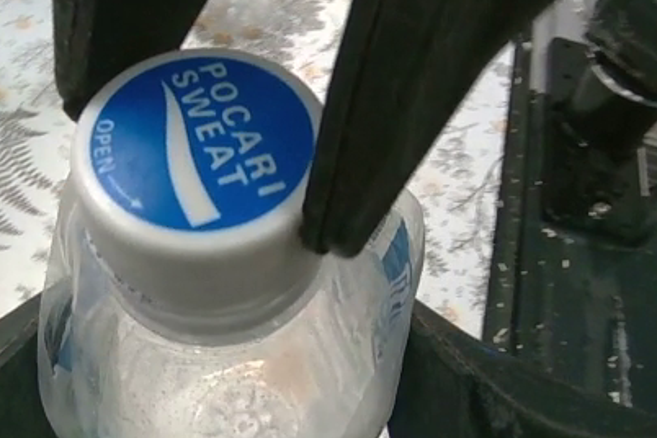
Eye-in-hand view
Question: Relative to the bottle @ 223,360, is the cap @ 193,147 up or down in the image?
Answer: Up.

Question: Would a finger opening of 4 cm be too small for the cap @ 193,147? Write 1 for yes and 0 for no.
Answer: 0

